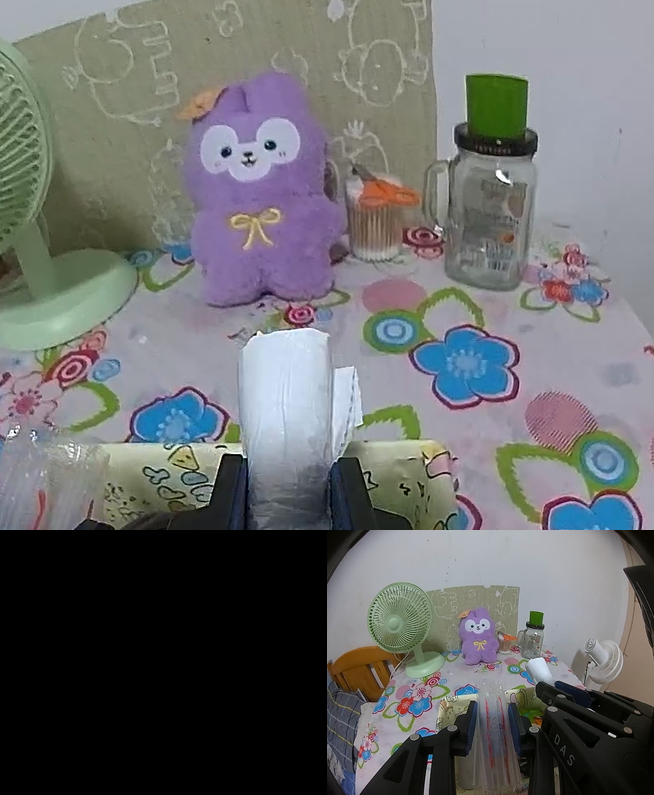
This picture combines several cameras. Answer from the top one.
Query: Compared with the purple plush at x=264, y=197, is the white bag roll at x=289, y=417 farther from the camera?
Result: No.
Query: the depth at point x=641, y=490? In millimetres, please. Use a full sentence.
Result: Point x=641, y=490 has a depth from the camera of 245 mm.
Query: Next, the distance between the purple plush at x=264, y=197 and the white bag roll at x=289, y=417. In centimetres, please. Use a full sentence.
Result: The direct distance between the purple plush at x=264, y=197 and the white bag roll at x=289, y=417 works out to 32.3 cm.
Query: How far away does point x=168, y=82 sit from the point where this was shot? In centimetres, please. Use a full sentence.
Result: From the lens, point x=168, y=82 is about 48.7 cm away.
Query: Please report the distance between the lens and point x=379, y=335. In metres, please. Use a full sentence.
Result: The camera sees point x=379, y=335 at a depth of 0.398 m.
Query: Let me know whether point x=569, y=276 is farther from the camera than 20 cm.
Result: Yes.
